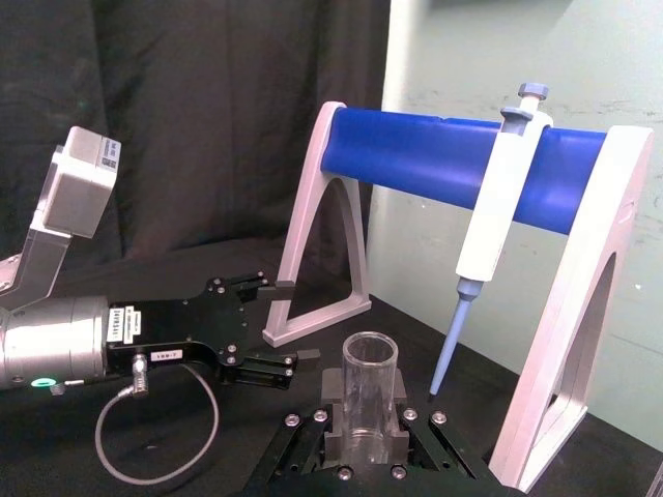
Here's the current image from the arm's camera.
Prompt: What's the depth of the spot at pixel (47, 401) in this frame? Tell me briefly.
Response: 0.381 metres or so.

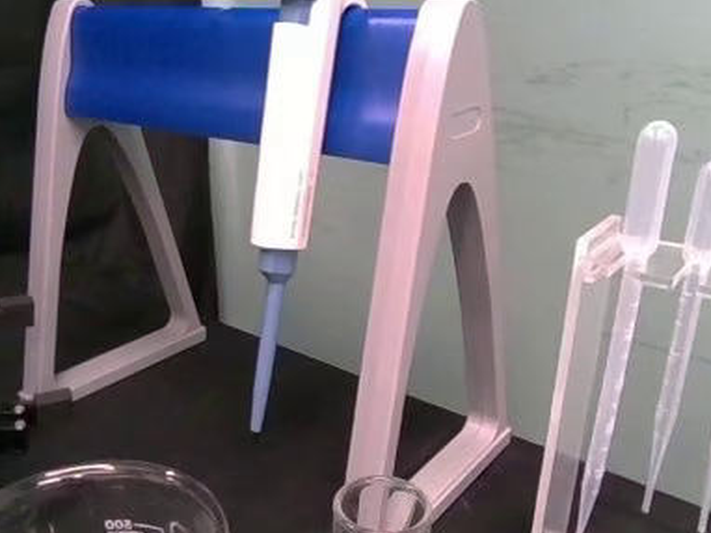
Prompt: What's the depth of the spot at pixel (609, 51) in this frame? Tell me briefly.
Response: 0.685 metres or so.

